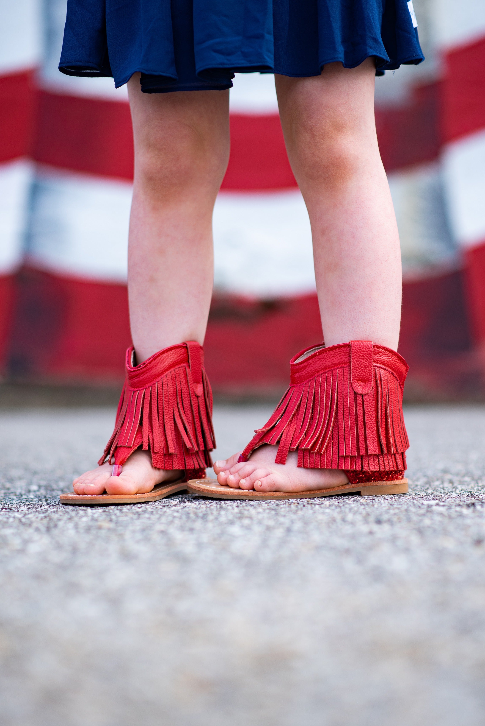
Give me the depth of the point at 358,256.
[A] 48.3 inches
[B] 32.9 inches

[B]

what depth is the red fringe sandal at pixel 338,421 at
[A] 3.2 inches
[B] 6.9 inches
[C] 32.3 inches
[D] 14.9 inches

[C]

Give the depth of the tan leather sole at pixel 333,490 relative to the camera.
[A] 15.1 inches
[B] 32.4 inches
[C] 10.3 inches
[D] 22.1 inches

[B]

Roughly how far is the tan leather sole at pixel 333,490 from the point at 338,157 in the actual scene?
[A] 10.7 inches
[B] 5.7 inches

[A]

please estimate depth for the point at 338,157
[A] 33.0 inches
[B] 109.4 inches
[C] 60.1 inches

[A]

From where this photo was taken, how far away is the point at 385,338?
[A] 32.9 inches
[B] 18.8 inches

[A]

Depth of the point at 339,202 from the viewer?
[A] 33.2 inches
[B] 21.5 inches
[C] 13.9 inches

[A]

